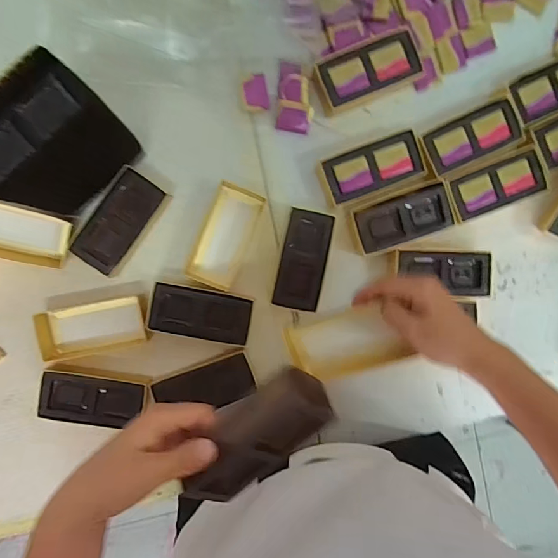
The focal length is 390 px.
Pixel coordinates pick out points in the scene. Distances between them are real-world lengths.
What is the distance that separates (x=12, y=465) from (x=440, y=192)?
605 millimetres

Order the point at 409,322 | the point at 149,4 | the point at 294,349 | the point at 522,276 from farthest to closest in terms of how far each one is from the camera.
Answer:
the point at 522,276
the point at 149,4
the point at 294,349
the point at 409,322

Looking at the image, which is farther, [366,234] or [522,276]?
[522,276]

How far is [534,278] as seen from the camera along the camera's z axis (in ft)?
1.63

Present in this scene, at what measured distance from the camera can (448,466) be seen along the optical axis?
1.650ft

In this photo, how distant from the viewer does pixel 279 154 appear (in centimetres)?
46.1

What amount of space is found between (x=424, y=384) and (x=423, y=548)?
0.947ft

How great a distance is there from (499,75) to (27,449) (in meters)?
0.72

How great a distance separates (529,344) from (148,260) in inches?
19.23

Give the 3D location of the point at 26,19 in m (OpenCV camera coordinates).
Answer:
(-0.269, -0.276, 0.417)

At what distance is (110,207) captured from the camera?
0.42m

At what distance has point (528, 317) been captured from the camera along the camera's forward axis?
1.634 feet

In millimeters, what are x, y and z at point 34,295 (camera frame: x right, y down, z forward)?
(-292, 20, 467)

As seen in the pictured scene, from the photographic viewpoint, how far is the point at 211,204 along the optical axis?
1.493 ft

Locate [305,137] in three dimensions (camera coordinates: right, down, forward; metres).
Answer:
(0.032, -0.166, 0.460)

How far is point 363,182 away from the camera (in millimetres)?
442

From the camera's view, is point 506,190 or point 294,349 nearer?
point 294,349

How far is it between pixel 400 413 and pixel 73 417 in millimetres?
391

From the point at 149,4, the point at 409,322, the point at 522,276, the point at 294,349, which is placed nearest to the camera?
the point at 409,322

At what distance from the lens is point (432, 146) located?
0.45 metres

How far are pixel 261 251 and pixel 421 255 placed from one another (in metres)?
0.19

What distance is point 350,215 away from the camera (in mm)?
443

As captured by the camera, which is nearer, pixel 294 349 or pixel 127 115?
pixel 294 349
